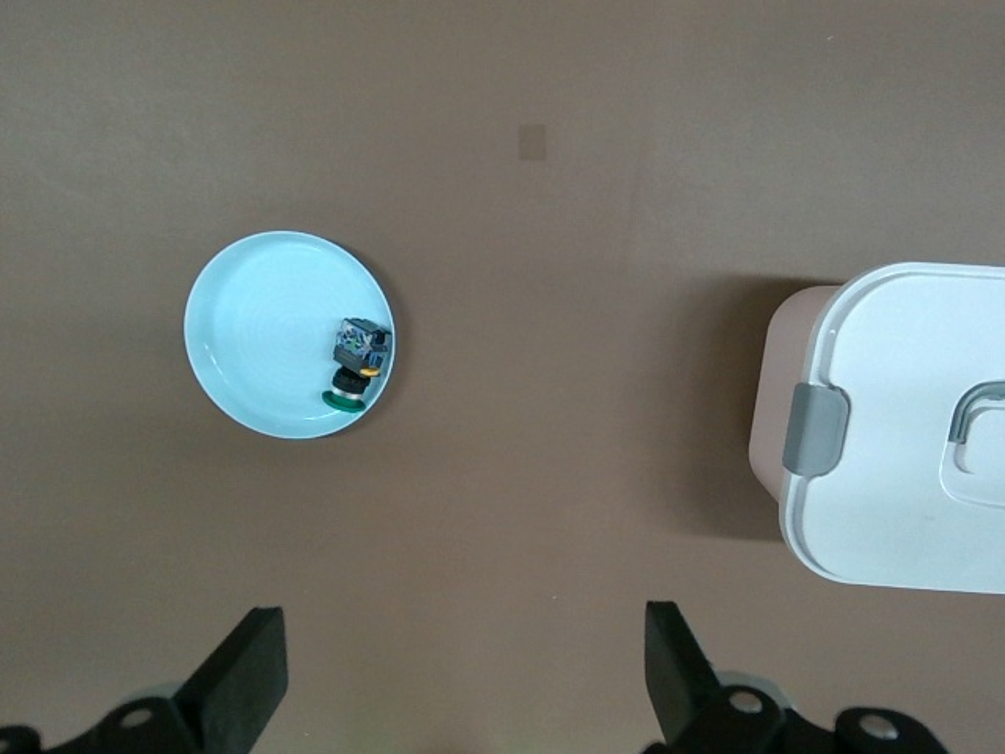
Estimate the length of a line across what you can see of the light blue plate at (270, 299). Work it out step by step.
Physical span: about 18.2 cm
Opposite edges: (252, 427), (316, 238)
Span in pixels = sqrt((316 - 252)^2 + (427 - 238)^2) = 200 px
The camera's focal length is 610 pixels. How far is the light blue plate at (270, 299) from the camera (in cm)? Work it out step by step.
Distance = focal length * physical span / span in pixels = 610 * 18.2 / 200 = 55.5 cm
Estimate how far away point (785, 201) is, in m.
0.532
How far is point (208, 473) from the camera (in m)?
0.580
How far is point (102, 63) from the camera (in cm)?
50.0
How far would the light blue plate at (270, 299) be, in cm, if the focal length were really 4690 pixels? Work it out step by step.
Distance = focal length * physical span / span in pixels = 4690 * 18.2 / 200 = 426.8 cm
